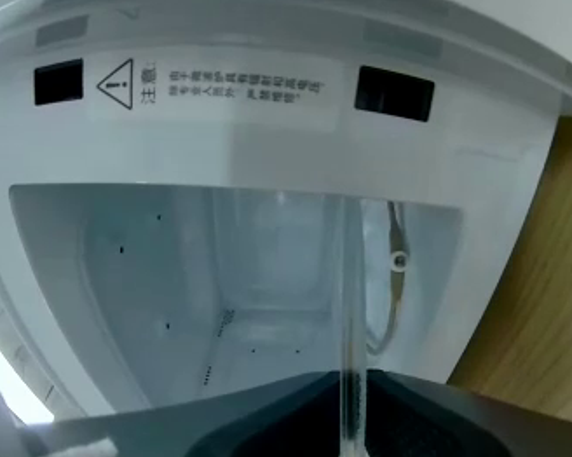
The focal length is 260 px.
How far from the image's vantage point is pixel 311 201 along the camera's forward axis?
351 mm

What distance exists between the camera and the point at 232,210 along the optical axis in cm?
36.3

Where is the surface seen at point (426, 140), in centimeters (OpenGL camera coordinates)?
(3.9, 2.6, -6.7)

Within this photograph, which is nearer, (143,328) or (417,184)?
(417,184)

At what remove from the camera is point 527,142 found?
0.205 ft

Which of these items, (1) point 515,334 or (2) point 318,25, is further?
(1) point 515,334

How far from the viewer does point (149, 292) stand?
239 mm

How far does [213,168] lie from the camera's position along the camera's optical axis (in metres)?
0.075

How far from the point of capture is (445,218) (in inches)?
3.39

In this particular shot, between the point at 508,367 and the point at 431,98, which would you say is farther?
the point at 508,367

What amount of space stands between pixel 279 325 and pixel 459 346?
1.074ft

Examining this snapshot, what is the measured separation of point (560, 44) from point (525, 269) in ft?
0.322

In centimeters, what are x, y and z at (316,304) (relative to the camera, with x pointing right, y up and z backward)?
(4.7, -12.4, -41.9)

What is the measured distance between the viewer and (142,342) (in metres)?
0.214

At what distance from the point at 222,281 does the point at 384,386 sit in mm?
360

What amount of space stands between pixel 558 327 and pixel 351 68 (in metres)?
0.119

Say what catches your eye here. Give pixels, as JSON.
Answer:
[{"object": "clear glass turntable plate", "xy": [351, 334]}]

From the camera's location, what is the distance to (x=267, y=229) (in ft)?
1.216
